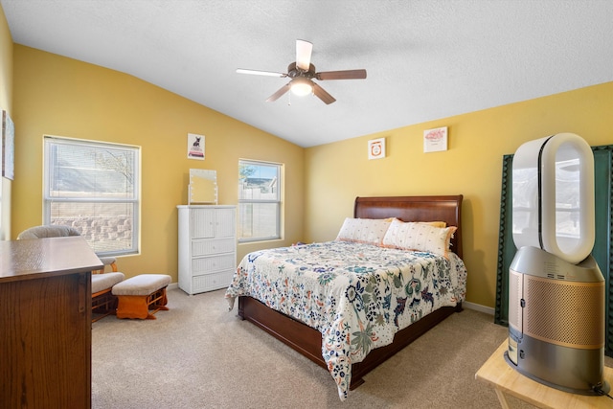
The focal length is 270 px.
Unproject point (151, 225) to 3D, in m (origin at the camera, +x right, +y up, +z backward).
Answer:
(-2.14, -0.29, -3.77)

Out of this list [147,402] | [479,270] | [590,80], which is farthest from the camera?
[479,270]

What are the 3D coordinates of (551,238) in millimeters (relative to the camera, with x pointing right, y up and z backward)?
(868, -122, -968)

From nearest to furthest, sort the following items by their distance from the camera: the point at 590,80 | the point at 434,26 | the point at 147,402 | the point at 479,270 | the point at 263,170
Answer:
the point at 147,402, the point at 434,26, the point at 590,80, the point at 479,270, the point at 263,170

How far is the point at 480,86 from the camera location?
110 inches

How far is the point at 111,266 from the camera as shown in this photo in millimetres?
3438

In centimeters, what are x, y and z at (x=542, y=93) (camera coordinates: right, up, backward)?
(239, 112, -276)

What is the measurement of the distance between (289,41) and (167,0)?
103 cm

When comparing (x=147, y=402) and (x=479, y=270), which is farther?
(x=479, y=270)

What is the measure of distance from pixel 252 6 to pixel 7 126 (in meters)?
2.43

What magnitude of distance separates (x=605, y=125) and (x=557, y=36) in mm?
1119

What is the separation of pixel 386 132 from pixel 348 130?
595mm

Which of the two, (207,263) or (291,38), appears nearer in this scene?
(291,38)

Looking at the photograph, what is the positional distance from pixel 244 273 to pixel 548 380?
2.43 metres

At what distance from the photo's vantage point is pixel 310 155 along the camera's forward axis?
5359 millimetres

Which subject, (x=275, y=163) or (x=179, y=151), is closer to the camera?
(x=179, y=151)

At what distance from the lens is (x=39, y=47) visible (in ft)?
9.77

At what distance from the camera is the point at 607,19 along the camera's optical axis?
1.85 metres

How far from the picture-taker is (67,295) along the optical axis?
3.45 ft

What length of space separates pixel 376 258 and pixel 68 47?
13.1ft

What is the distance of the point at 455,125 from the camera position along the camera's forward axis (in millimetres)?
3410

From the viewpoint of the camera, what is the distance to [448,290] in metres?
2.82

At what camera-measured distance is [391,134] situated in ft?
13.3
